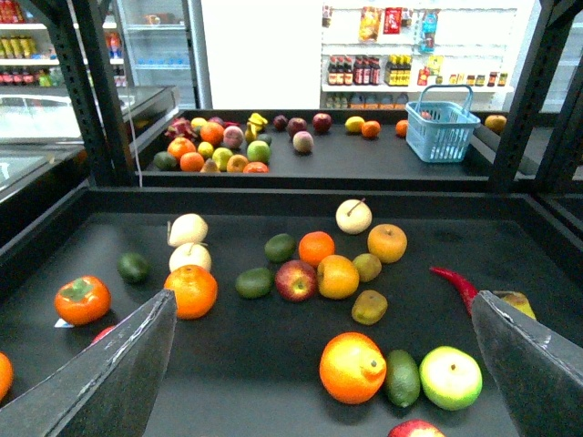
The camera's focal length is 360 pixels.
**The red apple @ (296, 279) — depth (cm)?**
69.6 centimeters

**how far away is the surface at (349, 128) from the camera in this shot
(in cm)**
166.5 centimeters

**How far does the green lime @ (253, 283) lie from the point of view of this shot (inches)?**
27.8 inches

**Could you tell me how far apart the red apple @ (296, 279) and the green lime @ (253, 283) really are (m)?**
0.084 meters

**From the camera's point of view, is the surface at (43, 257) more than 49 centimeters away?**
yes

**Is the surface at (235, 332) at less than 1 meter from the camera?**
yes

